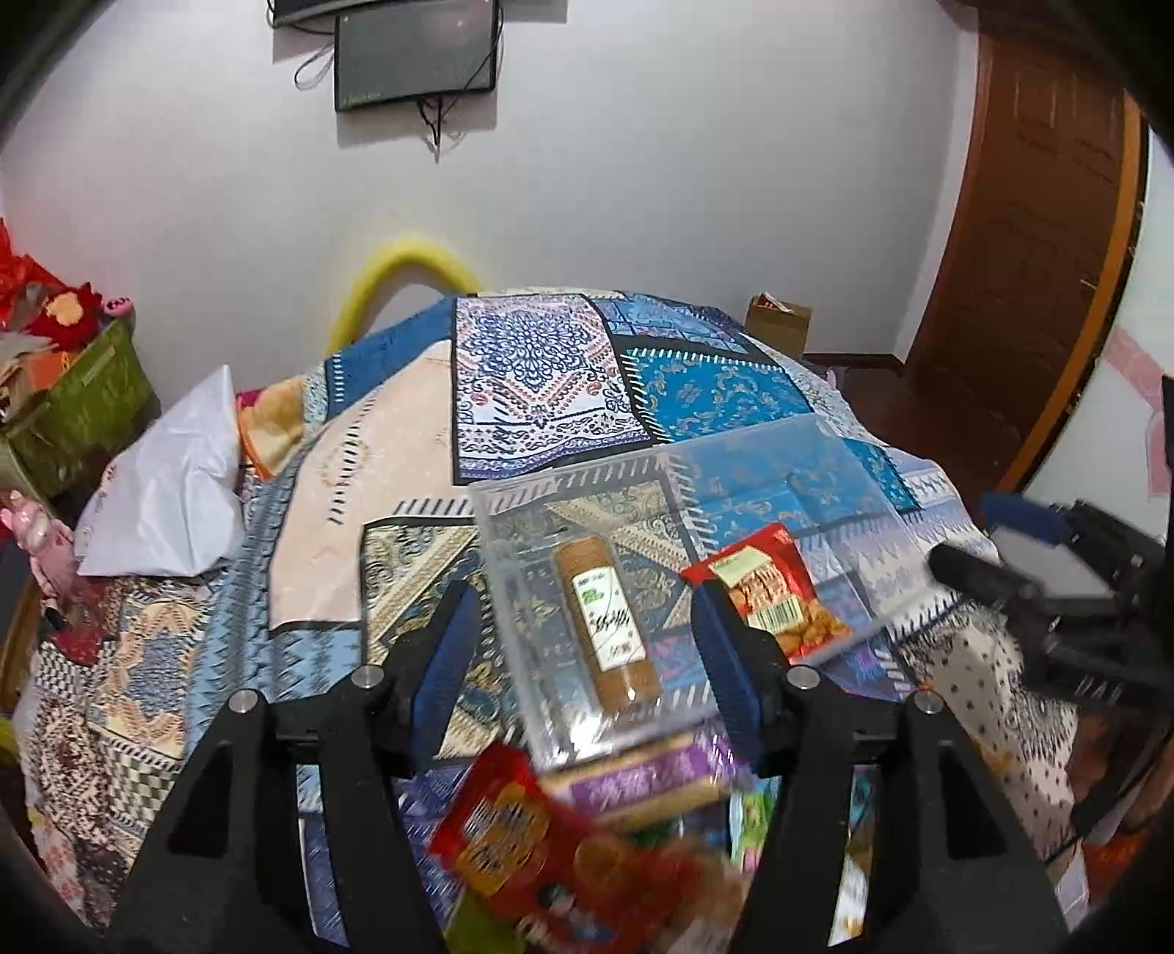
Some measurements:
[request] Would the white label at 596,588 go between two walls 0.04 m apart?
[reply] Yes.
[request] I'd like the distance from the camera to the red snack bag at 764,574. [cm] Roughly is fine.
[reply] 26
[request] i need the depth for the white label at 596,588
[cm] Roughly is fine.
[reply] 25
